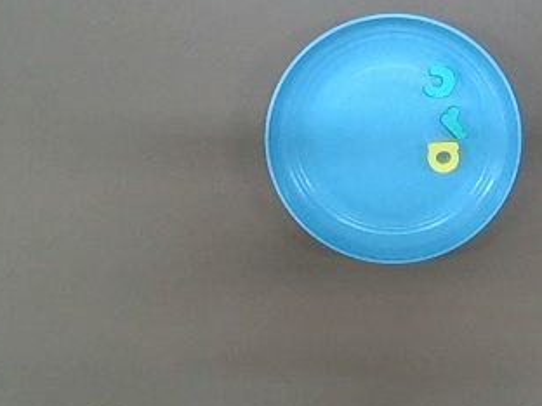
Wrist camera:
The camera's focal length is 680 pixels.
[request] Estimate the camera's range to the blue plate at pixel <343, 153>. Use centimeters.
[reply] 53.8 centimeters.
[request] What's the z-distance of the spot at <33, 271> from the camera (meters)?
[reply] 0.621 meters.
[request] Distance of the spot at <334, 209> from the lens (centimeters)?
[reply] 55.0 centimeters.
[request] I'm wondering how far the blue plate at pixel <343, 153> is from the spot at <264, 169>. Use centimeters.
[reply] 6.6 centimeters.
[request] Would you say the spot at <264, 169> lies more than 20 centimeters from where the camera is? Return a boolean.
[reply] True
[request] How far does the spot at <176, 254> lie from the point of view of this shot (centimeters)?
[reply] 59.4 centimeters.
